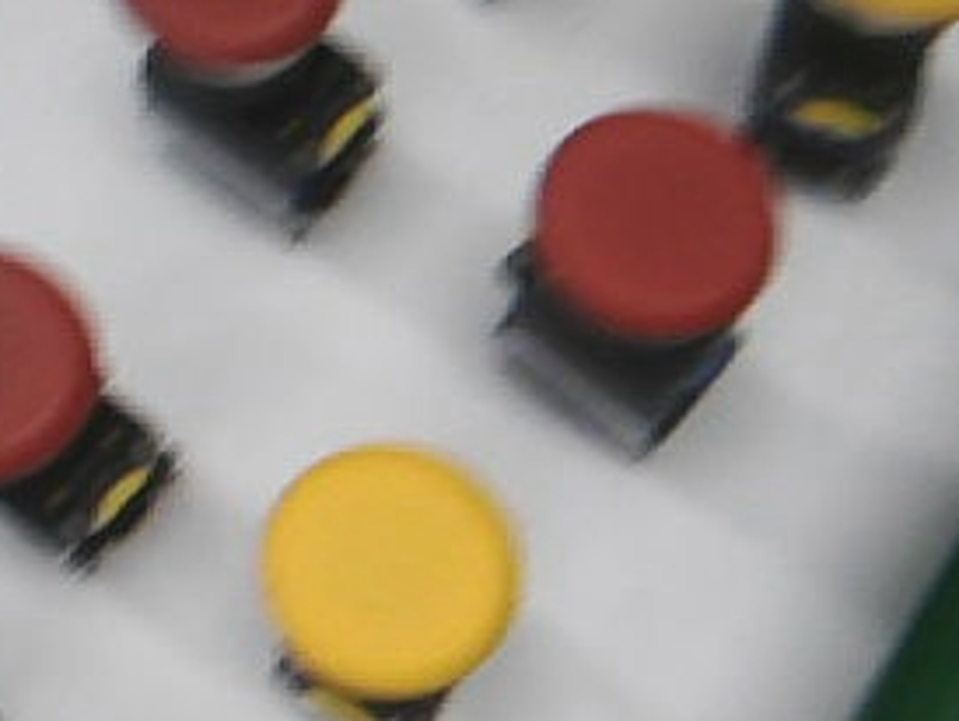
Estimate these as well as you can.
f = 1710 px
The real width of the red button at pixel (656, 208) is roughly 3.6 cm.
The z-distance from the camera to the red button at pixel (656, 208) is 26.0 cm.
